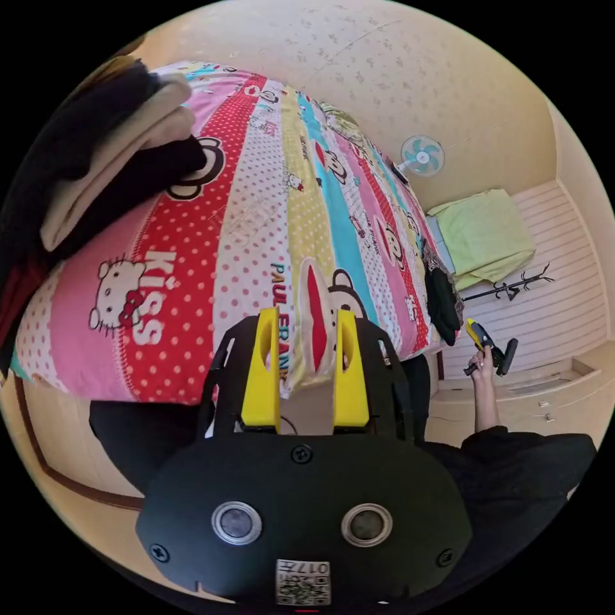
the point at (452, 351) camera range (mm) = 2414
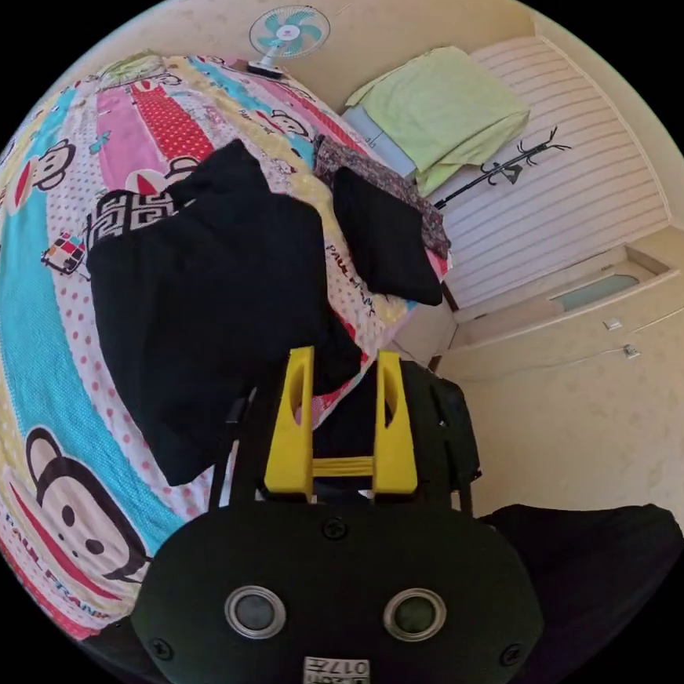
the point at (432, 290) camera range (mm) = 559
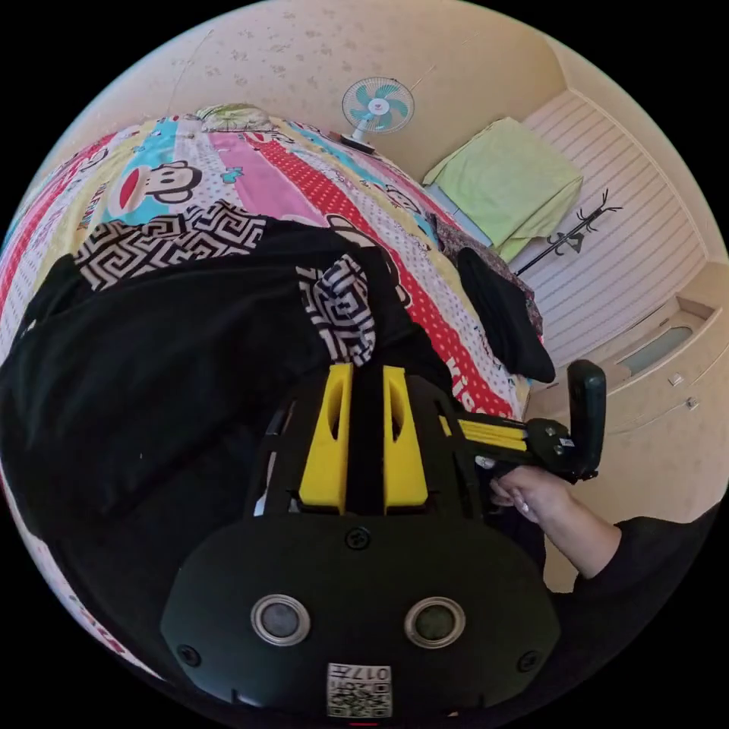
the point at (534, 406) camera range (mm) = 1984
